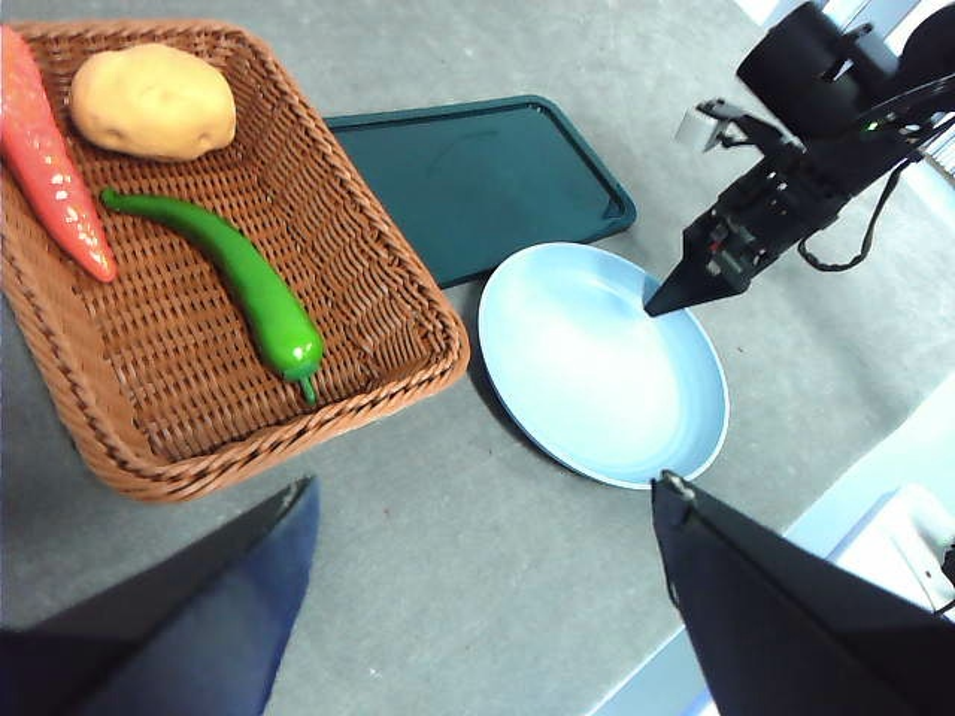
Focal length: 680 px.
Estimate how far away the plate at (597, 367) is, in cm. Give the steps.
Actual size ≈ 19.9 cm
Edges: (496, 268), (706, 468)
Apparent size = √((706 - 496)² + (468 - 268)²) = 290 px
Depth = focal length · actual size / apparent size = 680 · 19.9 / 290 = 46.7 cm
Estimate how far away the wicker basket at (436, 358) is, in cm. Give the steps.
Actual size ≈ 20.0 cm
Edges: (14, 306), (345, 155)
Apparent size = √((345 - 14)² + (306 - 155)²) = 364 px
Depth = focal length · actual size / apparent size = 680 · 20.0 / 364 = 37.4 cm
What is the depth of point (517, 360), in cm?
46.9
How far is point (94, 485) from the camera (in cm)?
32.6
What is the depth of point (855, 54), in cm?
36.4
